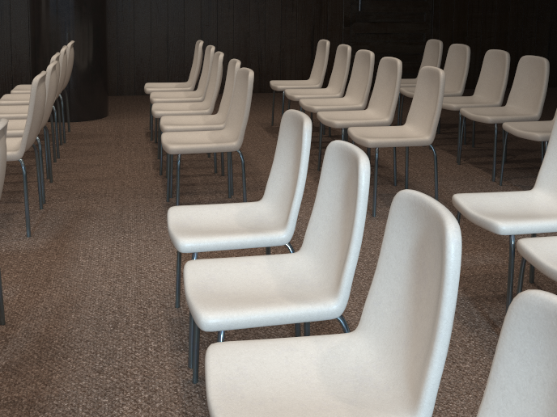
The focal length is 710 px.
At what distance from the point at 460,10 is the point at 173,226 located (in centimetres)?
793

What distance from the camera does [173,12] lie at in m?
8.80

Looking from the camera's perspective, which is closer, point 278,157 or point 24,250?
point 278,157

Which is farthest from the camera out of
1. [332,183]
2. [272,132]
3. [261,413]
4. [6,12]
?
[6,12]

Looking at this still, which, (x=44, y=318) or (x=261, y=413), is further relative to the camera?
(x=44, y=318)

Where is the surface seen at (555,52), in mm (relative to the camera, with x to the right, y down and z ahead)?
(4027, -2252, 10149)

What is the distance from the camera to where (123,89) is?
29.4 ft

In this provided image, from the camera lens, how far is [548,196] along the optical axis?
3.27 meters

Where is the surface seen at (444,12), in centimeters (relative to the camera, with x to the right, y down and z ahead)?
(231, -270, 960)

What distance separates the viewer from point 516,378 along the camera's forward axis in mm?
1318

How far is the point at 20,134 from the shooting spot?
448cm

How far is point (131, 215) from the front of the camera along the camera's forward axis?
174 inches

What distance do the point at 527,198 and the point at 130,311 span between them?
1.83 metres

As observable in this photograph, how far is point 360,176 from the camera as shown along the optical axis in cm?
213

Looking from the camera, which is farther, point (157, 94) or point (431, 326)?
point (157, 94)

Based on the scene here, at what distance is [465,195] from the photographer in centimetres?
328

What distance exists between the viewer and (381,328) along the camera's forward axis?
6.34 feet

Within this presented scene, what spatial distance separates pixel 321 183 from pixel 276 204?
0.58m

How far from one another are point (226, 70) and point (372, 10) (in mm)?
2166

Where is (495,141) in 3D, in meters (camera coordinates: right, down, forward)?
(1.59, -0.49, 5.23)

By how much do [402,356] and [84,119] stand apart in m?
6.06

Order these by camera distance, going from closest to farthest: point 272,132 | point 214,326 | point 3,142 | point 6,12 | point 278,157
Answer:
1. point 214,326
2. point 3,142
3. point 278,157
4. point 272,132
5. point 6,12

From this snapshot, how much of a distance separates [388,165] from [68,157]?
2.60 meters
